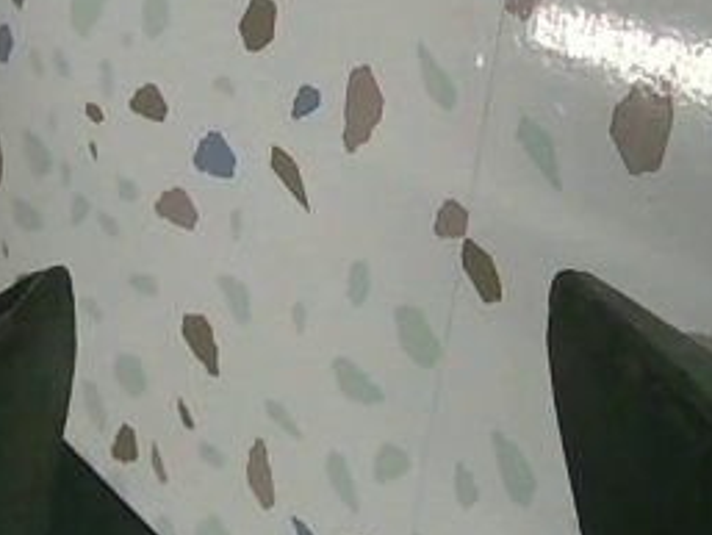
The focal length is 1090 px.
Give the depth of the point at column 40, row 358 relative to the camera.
5.1 inches.

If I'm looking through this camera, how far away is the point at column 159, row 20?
11.5 inches.

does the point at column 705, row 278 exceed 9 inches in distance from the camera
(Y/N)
N.

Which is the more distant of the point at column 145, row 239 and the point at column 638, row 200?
The point at column 145, row 239.

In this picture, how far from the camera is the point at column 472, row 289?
9.1 inches.

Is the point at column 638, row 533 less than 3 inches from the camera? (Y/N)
N.

